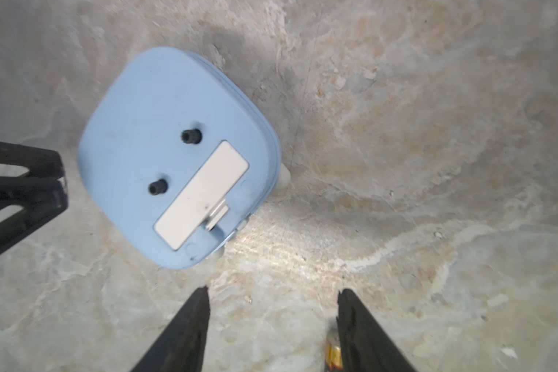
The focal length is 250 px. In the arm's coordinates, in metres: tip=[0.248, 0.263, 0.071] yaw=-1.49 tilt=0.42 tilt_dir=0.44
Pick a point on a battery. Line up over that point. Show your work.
Battery: pixel (333, 350)
Where the gripper would land: (293, 242)
Offset right in the image ≈ 0.025 m
Offset up in the image ≈ -0.057 m
Image right, in the arm's axes = (cos(yaw), sin(yaw)) = (cos(-1.49), sin(-1.49)) = (0.081, -0.997)
Image up, in the arm's axes = (-sin(yaw), cos(yaw)) = (0.997, 0.081)
Move = offset right * image right + offset up * image up = 0.025 * (0.081, -0.997) + (-0.057) * (0.997, 0.081) = (-0.055, -0.030) m
New position = tip + move = (0.248, 0.263) + (-0.055, -0.030) = (0.193, 0.233) m
Distance to move = sqrt((-0.055)^2 + (-0.030)^2) = 0.063 m
Lined up before the move (within 0.02 m)? 0.063 >= 0.02, so no
